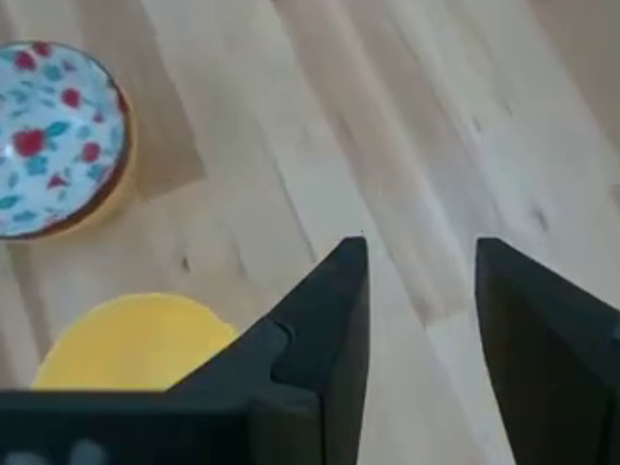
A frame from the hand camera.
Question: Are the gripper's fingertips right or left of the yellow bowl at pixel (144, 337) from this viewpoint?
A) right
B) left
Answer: A

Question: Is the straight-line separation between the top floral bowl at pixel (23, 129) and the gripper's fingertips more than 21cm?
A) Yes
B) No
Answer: A

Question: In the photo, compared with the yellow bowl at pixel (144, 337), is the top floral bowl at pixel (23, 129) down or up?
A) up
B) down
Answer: A

